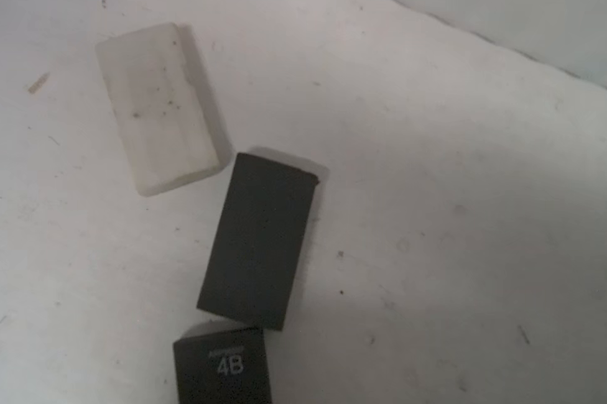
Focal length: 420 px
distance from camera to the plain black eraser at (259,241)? 12.0 centimeters
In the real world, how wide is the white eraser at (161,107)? 2.4 centimeters
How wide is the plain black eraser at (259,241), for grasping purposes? 2.5 centimeters
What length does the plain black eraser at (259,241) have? 4.5 centimeters
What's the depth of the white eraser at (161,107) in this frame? 12.3 centimeters
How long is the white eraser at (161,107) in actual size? 4.6 centimeters
